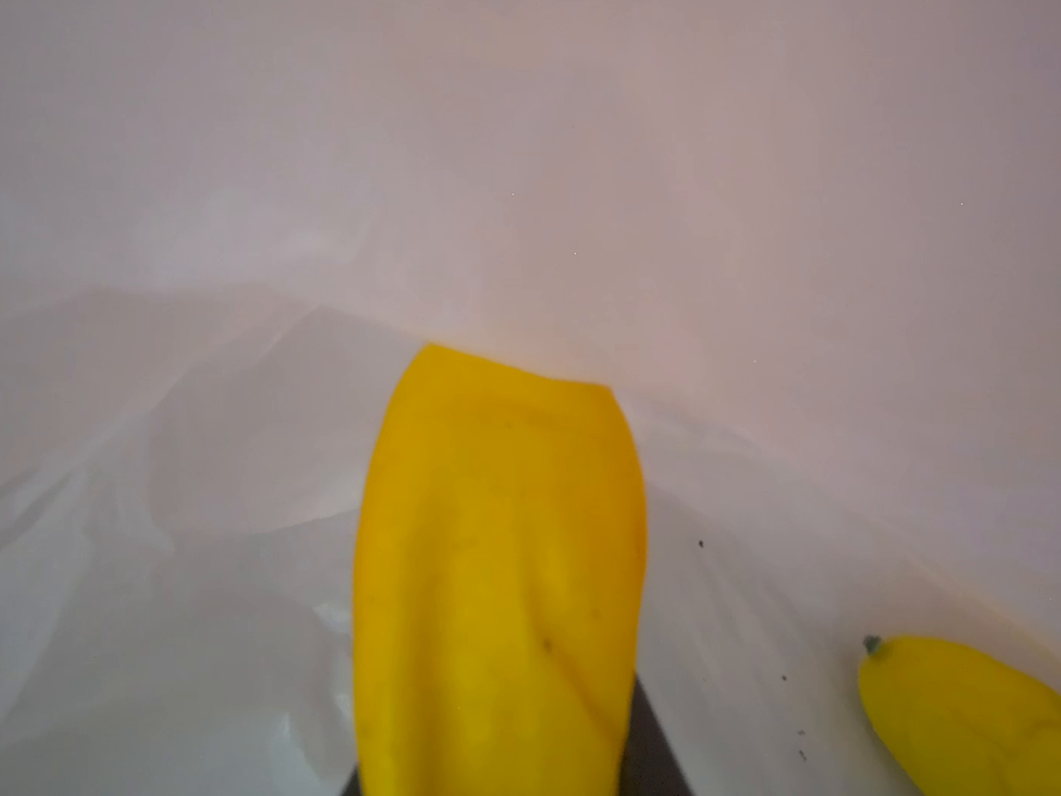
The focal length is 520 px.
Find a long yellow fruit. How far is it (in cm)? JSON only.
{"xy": [483, 650], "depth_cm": 7.5}
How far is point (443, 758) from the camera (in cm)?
6.4
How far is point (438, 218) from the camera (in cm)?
31.4
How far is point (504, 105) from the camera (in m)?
0.319
